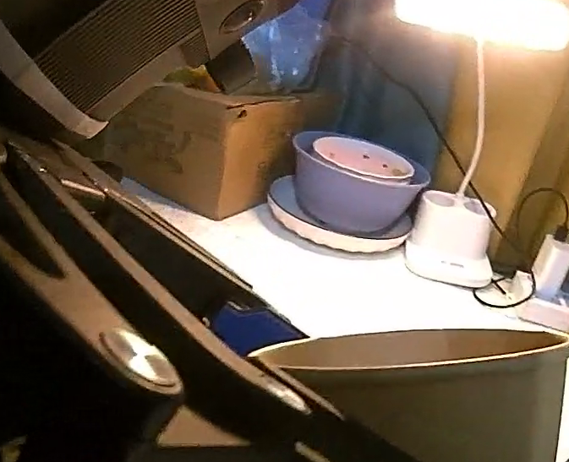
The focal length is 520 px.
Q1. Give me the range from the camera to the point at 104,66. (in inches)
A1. About 4.3 in.

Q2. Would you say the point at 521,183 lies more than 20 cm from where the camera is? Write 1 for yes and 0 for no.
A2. 1

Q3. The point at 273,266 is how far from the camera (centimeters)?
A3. About 51.7 cm.

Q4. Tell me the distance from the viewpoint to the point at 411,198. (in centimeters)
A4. About 57.7 cm.

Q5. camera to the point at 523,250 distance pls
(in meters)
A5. About 0.580 m.

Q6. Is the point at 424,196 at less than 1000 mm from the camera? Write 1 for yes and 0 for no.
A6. 1

